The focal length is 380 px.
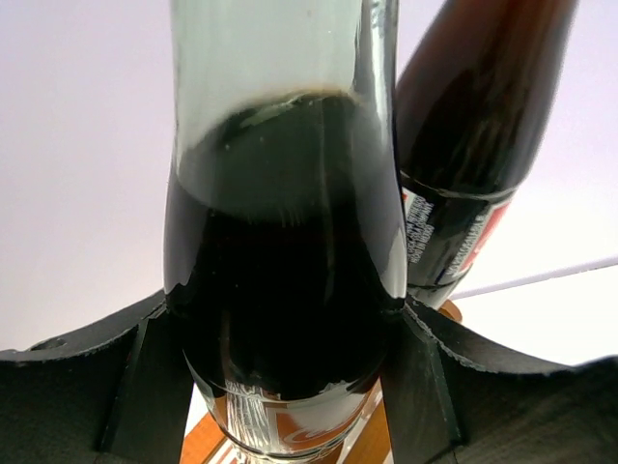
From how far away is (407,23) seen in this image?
298 mm

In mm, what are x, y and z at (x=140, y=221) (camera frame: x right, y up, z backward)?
(-160, 12, -361)

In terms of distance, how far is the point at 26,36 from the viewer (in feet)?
0.762

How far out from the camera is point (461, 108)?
0.120m

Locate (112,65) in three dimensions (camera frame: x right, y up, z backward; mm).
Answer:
(-133, 115, -256)

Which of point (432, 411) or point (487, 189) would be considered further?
point (487, 189)

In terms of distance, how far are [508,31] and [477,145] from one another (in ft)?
0.109

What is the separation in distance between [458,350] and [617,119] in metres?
0.499

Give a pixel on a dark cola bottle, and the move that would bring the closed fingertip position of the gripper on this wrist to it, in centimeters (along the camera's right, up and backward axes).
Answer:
[285,243], offset (0.1, 1.6, 7.2)

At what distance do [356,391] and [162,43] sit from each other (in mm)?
254

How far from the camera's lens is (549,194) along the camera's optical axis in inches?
19.77

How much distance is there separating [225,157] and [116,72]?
0.241 meters

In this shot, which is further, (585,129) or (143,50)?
(585,129)

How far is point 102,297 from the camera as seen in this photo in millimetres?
427

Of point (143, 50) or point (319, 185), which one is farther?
point (143, 50)

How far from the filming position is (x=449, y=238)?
0.148 meters

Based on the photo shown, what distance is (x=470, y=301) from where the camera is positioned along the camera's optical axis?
2.133 feet

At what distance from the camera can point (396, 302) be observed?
0.103 meters
